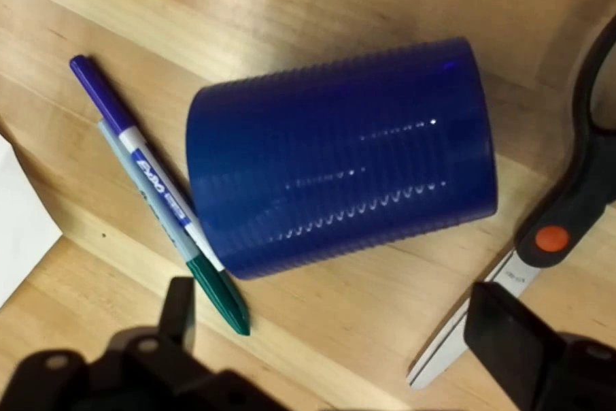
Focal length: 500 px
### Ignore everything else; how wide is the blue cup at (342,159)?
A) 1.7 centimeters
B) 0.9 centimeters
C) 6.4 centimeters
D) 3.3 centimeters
C

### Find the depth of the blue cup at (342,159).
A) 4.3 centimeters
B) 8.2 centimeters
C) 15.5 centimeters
C

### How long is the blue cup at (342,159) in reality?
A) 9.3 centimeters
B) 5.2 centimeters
A

